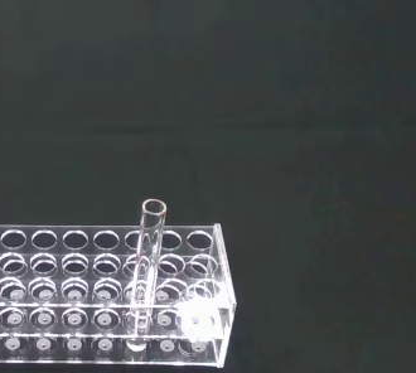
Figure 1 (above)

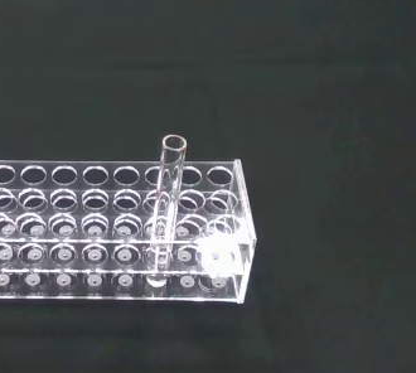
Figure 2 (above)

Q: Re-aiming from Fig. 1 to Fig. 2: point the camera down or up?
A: down
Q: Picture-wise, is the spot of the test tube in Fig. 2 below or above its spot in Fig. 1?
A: above
